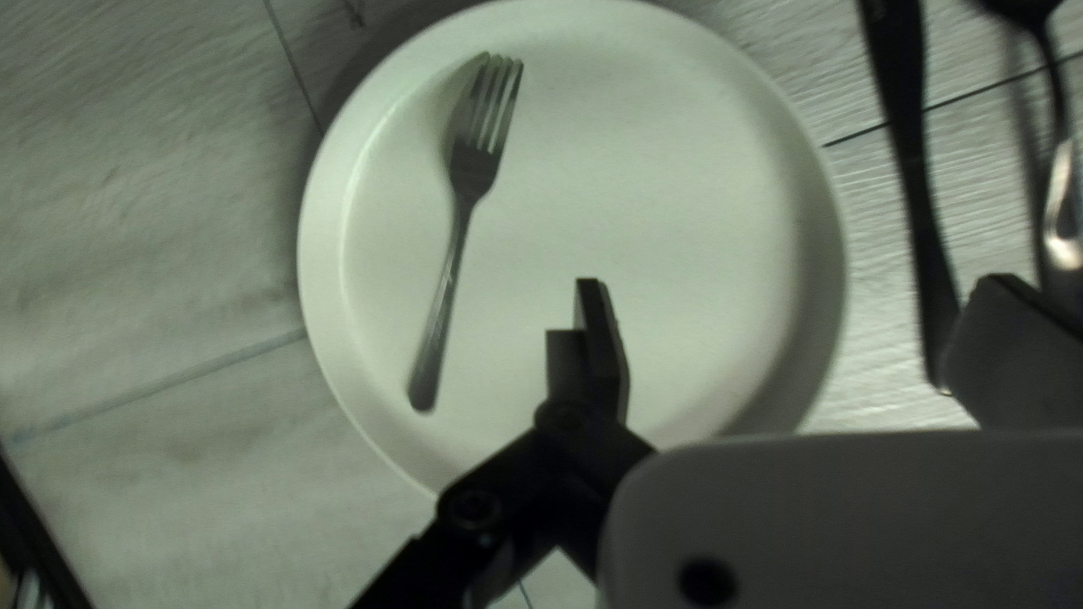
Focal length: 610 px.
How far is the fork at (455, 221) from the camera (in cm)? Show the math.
Physical size ≈ 18.0 cm
Edge pixels: (410, 402), (497, 55)
Size in the image = √((497 − 410)² + (402 − 55)²) = 358 px
Distance from the camera = focal length × physical size / size in the image = 610 × 18.0 / 358 = 30.7 cm
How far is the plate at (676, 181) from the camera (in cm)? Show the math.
Physical size ≈ 24.2 cm
Edge pixels: (298, 276), (828, 183)
Size in the image = √((828 − 298)² + (276 − 183)²) = 538 px
Distance from the camera = focal length × physical size / size in the image = 610 × 24.2 / 538 = 27.4 cm
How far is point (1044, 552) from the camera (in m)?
0.07
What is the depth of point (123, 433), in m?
0.37
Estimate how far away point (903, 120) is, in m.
0.26
